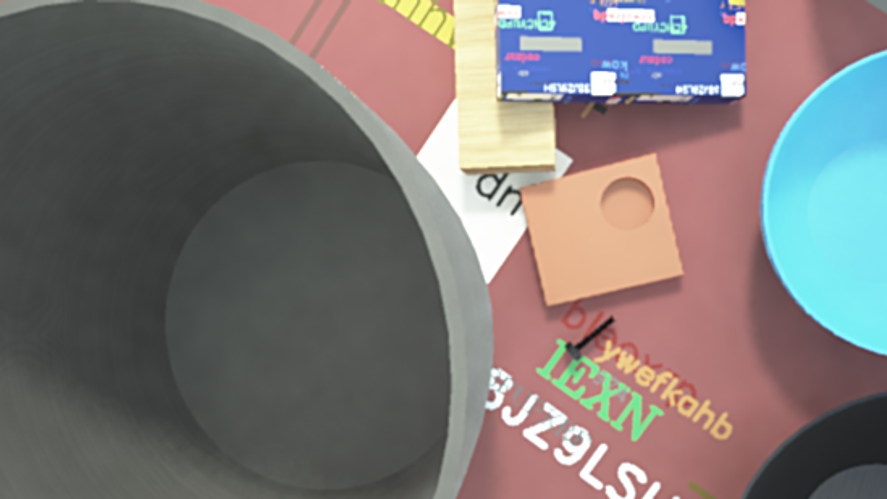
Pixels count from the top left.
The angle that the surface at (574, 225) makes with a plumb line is 90 deg.
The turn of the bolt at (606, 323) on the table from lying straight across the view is 40 deg.
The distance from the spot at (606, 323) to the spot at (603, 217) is 4.9 centimeters.
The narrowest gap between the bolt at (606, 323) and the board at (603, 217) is 1.1 centimeters.
